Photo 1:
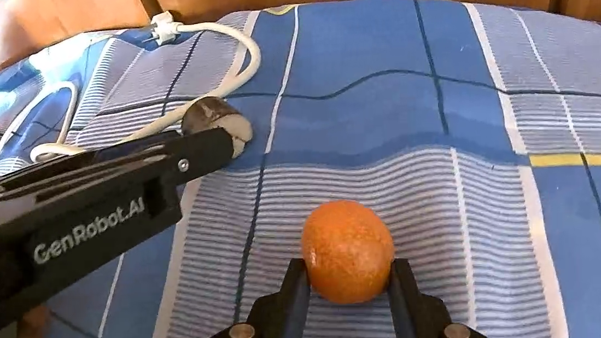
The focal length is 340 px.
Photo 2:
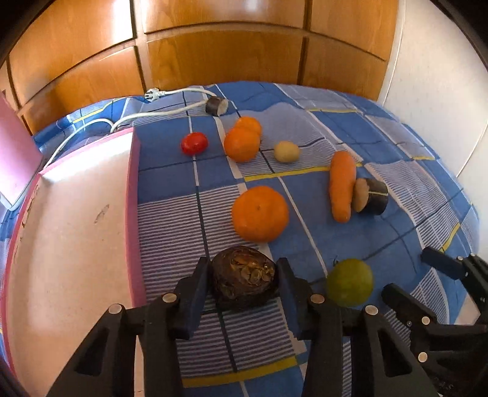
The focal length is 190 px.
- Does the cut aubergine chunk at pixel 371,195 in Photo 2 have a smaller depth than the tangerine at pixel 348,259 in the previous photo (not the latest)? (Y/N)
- N
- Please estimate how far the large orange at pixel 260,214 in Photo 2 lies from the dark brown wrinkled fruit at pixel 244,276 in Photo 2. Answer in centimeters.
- 4.1 centimetres
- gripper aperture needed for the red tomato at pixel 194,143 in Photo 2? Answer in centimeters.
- 3.1 centimetres
